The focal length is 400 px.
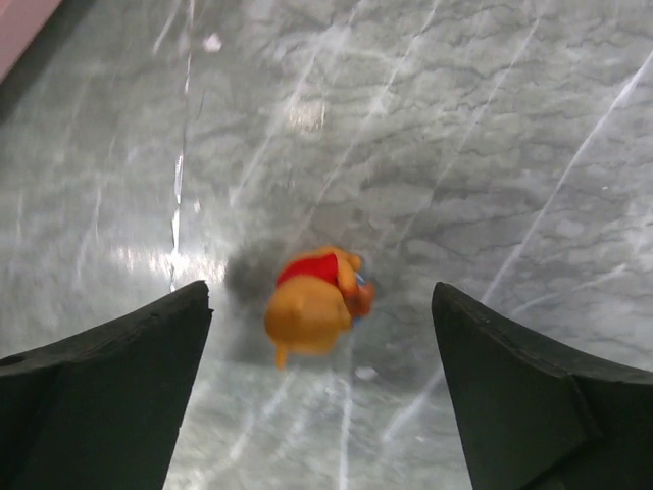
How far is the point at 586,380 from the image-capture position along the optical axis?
2.41 inches

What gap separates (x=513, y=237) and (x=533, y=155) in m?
0.031

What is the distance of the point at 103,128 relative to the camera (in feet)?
0.514

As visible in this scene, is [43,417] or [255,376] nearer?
[43,417]

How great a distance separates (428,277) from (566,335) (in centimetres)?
6.1

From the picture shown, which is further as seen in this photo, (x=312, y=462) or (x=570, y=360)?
(x=312, y=462)

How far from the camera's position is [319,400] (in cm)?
17.1

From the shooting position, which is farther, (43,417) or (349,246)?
(349,246)

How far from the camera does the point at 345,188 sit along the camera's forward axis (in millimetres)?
155

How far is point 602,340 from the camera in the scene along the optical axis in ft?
0.522

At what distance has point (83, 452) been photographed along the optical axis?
0.077 metres

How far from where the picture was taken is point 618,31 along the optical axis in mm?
140

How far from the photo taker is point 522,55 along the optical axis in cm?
14.3

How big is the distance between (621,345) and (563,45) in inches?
4.63

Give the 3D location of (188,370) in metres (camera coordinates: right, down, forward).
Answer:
(-0.047, 0.041, 0.129)

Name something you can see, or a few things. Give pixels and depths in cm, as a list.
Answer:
- red shirt [310, 268]: 13.5 cm

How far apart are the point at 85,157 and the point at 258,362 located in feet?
0.358

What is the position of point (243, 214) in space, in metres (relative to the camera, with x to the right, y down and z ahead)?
(-0.036, -0.011, 0.159)
